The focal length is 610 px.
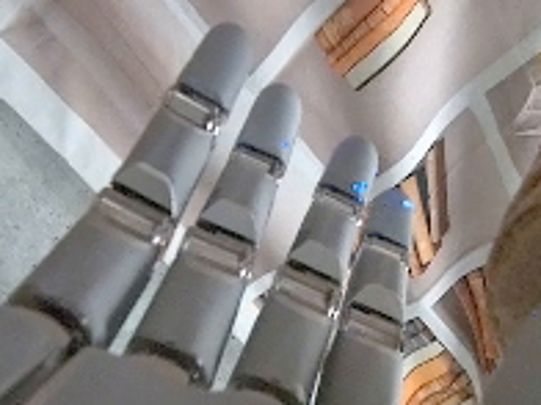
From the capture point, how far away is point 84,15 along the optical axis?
580mm

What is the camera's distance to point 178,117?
0.443 feet

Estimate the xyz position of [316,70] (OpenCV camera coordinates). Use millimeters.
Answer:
(46, -113, 588)

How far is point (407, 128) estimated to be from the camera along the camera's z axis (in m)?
0.593

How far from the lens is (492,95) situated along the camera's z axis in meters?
0.563

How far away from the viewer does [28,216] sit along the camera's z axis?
2.171ft

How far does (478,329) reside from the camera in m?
0.682

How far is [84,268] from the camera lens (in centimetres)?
11.0

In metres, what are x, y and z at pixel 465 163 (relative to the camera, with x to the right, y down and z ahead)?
(0.196, -0.034, 0.603)

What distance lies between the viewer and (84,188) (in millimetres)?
671

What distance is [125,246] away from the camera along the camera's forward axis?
115mm

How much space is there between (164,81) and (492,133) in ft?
1.028

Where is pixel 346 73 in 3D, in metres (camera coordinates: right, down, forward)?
(0.074, -0.110, 0.582)
